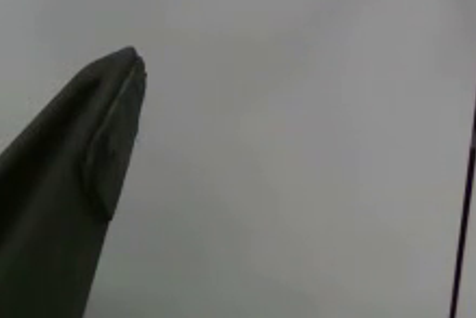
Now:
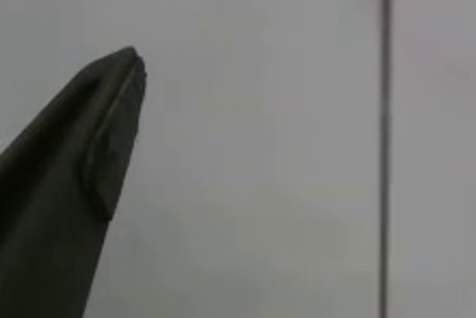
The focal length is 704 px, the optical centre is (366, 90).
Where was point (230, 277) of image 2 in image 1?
[292, 298]
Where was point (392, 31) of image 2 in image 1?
out of view
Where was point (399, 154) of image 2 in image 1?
out of view
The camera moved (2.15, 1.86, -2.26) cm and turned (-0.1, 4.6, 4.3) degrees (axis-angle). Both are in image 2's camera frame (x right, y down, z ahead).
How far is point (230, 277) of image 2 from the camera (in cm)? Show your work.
In image 1: (292, 298)
Lens distortion: small
Corrected for the turn = (292, 298) rotated by (0.1, -4.6, -4.3) degrees = (250, 306)
Disparity in y = 306 − 277 = 29 px
Pixels from centre = 306 − 90 = 216 px
Depth = (focal length × move down − pixels from centre × move ahead) / disparity = (704 × 1.86 − 216 × (-2.26)) / 29 = (1309.44 − (-488.16)) / 29 = 1797.6 / 29 = 62.0 cm
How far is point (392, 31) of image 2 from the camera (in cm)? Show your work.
In image 1: out of view, so can't triangulate
Depth by eye ≈ 43.5 cm
